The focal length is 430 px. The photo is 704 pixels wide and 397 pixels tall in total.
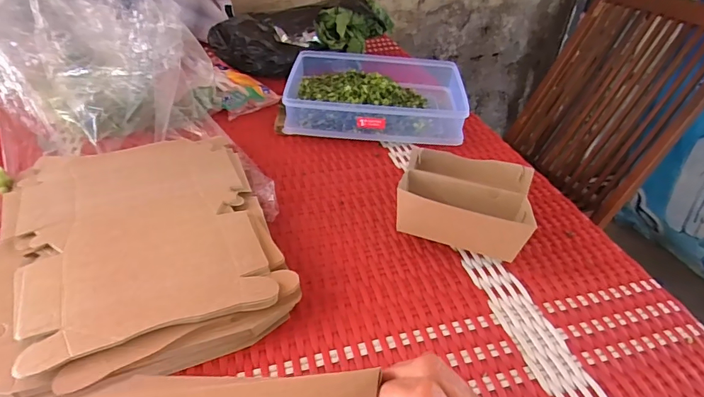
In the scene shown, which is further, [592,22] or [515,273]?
[592,22]

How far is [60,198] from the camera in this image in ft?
1.521

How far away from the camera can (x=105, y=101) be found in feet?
1.968

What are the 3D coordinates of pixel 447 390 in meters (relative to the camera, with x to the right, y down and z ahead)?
(0.045, 0.090, 0.202)

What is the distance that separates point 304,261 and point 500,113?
137.4cm

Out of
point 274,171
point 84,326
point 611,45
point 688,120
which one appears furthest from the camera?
point 611,45

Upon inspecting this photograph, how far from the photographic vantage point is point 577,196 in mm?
1148

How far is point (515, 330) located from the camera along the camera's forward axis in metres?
0.402

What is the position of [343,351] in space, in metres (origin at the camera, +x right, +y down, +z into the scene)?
(-0.008, 0.133, 0.377)

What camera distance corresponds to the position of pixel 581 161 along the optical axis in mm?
1160

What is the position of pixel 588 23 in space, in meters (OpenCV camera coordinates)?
(0.642, -0.475, 1.177)

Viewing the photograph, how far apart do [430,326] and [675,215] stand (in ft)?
4.896

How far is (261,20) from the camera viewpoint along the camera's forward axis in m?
0.818

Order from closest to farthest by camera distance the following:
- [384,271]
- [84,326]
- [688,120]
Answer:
[84,326] → [384,271] → [688,120]

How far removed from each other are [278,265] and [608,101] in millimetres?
1071

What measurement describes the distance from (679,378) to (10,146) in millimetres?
759

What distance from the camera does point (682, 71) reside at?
3.185ft

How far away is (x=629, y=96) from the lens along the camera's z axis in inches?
42.52

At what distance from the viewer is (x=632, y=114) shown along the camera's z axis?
3.510 ft

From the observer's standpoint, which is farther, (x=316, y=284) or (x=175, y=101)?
(x=175, y=101)

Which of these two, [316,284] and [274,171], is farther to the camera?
[274,171]

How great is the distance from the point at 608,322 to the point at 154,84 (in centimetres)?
65.4

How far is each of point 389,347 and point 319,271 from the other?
0.109 metres
